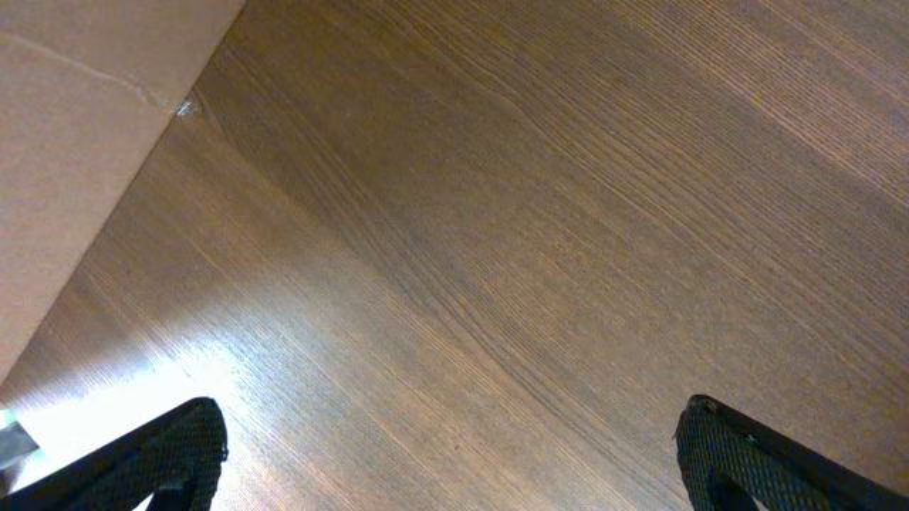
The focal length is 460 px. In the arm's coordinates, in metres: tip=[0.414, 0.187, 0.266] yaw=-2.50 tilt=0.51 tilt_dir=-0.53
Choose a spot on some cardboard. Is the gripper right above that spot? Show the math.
Cardboard: at (102, 57)
Where the gripper would land: (530, 304)
Offset right in the image ≈ -0.330 m
Offset up in the image ≈ 0.193 m
Image right, in the arm's axes = (cos(yaw), sin(yaw)) = (cos(-2.50), sin(-2.50)) = (-0.801, -0.598)
Image up, in the arm's axes = (-sin(yaw), cos(yaw)) = (0.598, -0.801)
Move = offset right × image right + offset up × image up = -0.330 × (-0.801, -0.598) + 0.193 × (0.598, -0.801) = (0.380, 0.043) m
Goal = tip + move = (0.414, 0.187) + (0.380, 0.043) = (0.794, 0.230) m
Length of the move = √(0.380² + 0.043²) = 0.382 m
Lined up (within 0.02 m)? 0.382 ≥ 0.02, so no
